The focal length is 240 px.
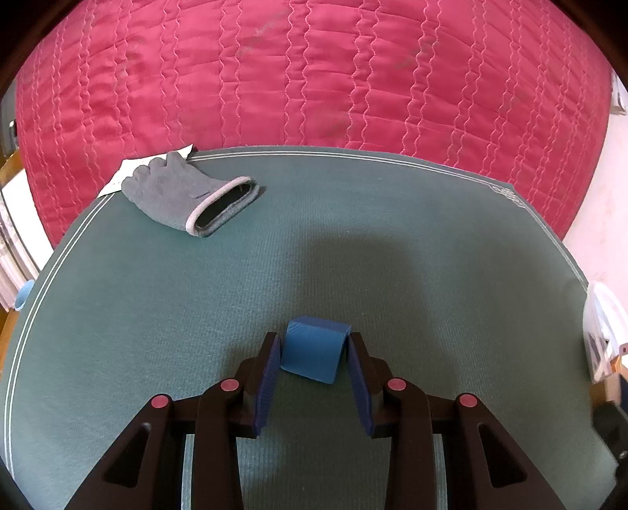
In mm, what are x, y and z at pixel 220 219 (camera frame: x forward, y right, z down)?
(196, -83, -49)

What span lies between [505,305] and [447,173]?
0.904 feet

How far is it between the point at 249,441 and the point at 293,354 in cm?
5.1

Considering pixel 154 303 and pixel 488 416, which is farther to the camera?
pixel 154 303

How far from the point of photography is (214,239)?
186mm

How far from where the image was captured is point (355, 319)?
147 millimetres

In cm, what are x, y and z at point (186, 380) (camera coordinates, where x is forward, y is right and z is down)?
(11.0, -7.1, 5.8)

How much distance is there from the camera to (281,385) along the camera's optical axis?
0.116 metres

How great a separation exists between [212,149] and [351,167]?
0.228 m

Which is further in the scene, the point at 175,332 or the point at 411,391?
the point at 175,332

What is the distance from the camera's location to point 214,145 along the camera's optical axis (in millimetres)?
327

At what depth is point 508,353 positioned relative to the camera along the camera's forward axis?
0.432 feet

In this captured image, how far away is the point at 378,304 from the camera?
0.512 ft

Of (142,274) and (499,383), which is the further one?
(142,274)

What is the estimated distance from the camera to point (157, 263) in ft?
0.538

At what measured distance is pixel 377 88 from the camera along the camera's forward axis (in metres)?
0.287

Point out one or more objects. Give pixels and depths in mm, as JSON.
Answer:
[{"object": "blue block", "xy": [314, 351], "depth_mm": 117}, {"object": "grey glove", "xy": [184, 195], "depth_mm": 202}]

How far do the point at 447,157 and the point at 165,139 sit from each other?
0.509 meters
